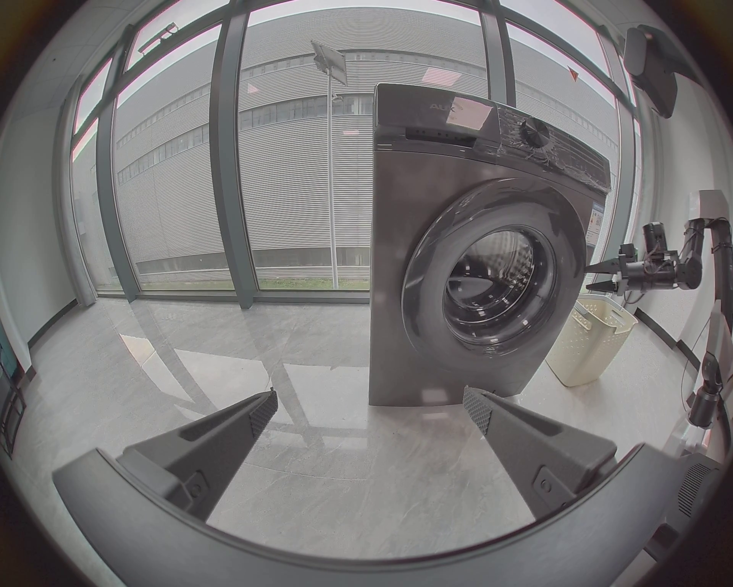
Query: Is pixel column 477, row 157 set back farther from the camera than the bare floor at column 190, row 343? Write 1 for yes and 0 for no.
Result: 0
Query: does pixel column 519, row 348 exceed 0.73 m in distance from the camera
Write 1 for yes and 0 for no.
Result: 0
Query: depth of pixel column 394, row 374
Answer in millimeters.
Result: about 520 mm
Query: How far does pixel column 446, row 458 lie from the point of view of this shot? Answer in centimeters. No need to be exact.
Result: about 45 cm
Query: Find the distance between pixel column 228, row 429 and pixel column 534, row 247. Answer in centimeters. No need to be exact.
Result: about 55 cm
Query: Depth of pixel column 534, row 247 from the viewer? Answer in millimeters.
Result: about 358 mm
